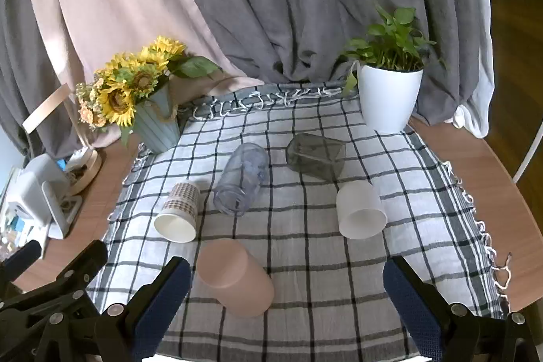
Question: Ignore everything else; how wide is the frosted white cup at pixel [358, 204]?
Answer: 63 mm

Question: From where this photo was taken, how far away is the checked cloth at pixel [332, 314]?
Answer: 278 mm

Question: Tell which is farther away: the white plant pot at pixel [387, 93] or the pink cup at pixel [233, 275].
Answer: The white plant pot

